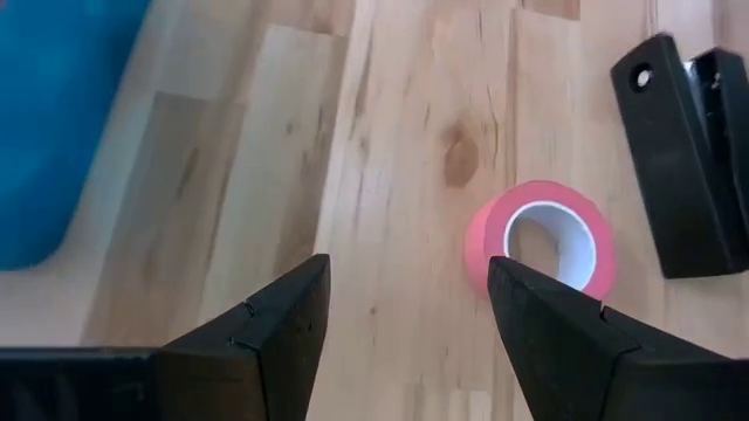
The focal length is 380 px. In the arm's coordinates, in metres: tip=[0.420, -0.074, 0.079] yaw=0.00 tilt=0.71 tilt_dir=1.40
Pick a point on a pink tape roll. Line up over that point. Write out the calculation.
Pink tape roll: pixel (543, 239)
Spot straight below the gripper: (378, 306)
Error right in the image ≈ 0.083 m
Error up in the image ≈ 0.034 m
Image right, in the arm's axes = (cos(yaw), sin(yaw)) = (cos(0.00), sin(0.00)) = (1.000, 0.000)
Image up, in the arm's axes = (-sin(yaw), cos(yaw)) = (0.000, 1.000)
Move = error right * image right + error up * image up = 0.083 * (1.000, 0.000) + 0.034 * (0.000, 1.000) = (0.083, 0.034) m
Goal = tip + move = (0.420, -0.074) + (0.083, 0.034) = (0.503, -0.040) m
Length of the move = sqrt(0.083^2 + 0.034^2) = 0.090 m
Lined up before moving (within 0.02 m)? 0.090 >= 0.02, so no
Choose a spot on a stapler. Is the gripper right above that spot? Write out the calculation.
Stapler: pixel (686, 152)
Spot straight below the gripper: (378, 306)
Error right in the image ≈ 0.144 m
Error up in the image ≈ 0.070 m
Image right, in the arm's axes = (cos(yaw), sin(yaw)) = (cos(0.00), sin(0.00)) = (1.000, 0.000)
Image up, in the arm's axes = (-sin(yaw), cos(yaw)) = (0.000, 1.000)
Move = error right * image right + error up * image up = 0.144 * (1.000, 0.000) + 0.070 * (0.000, 1.000) = (0.144, 0.070) m
Goal = tip + move = (0.420, -0.074) + (0.144, 0.070) = (0.564, -0.004) m
Length of the move = sqrt(0.144^2 + 0.070^2) = 0.160 m
Lined up (within 0.02 m)? 0.160 >= 0.02, so no
